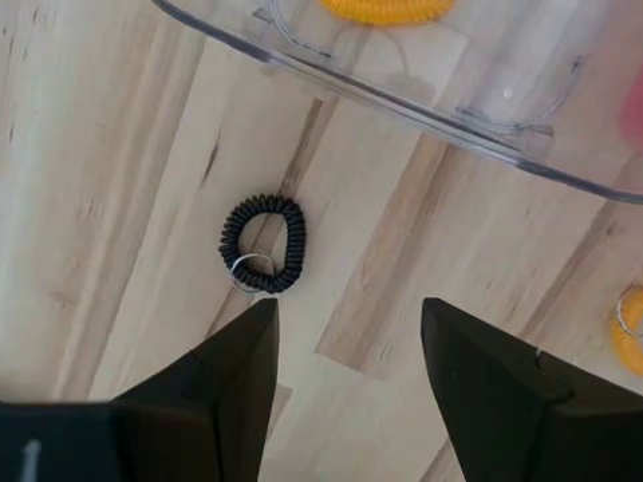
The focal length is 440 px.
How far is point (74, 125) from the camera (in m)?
0.231
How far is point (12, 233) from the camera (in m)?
0.253
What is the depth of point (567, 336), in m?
0.226
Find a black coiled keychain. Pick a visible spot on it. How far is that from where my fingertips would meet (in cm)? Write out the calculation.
Where the fingertips would meet: at (353, 320), depth ~ 11.0 cm
Black coiled keychain: at (263, 205), depth ~ 22.0 cm
Ahead = object depth - fingertip depth = 22.0 - 11.0 = 11.0 cm
Right of the fingertips ~ -3.5 cm
Down from the fingertips ~ -3.9 cm
Total distance = sqrt(ahead**2 + right**2 + down**2) = sqrt(11.0**2 + (-3.5)**2 + (-3.9)**2) = 12.2 cm
